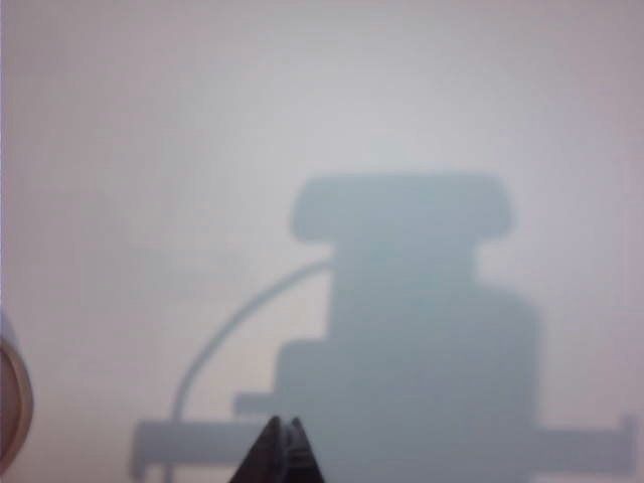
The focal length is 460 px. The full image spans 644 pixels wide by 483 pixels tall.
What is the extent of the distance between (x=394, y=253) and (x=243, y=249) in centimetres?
6.1

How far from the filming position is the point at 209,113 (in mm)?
192

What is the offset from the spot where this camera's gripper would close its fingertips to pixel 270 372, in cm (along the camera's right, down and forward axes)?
(-1.4, 1.4, 8.3)

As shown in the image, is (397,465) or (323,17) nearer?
(397,465)

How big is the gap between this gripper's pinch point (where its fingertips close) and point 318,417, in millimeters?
85

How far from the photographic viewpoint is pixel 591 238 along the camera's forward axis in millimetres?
176

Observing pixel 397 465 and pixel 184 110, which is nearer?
pixel 397 465

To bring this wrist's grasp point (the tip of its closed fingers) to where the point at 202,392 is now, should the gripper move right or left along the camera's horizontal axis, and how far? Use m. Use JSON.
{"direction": "left", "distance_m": 0.040}

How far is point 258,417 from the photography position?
0.580 ft

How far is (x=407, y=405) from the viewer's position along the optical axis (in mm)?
174

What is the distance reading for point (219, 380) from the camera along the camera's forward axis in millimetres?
179

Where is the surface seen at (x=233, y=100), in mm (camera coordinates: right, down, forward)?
(-39, -58, 191)

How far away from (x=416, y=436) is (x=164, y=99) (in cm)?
16.9

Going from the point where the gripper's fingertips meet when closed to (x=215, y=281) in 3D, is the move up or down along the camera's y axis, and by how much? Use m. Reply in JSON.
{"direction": "up", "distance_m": 0.021}

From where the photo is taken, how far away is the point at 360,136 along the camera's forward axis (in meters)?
0.186

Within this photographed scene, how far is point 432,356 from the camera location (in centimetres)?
17.5

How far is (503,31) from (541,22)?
15 millimetres

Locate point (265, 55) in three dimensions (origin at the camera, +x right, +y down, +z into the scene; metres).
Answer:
(-0.026, -0.077, 0.192)

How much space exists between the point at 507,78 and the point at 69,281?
195mm

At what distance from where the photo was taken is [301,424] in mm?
175

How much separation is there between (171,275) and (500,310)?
13.0 cm

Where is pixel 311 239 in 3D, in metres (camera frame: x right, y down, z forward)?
(-0.007, 0.000, 0.183)

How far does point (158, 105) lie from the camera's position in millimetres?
194

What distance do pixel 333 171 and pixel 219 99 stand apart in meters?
0.057
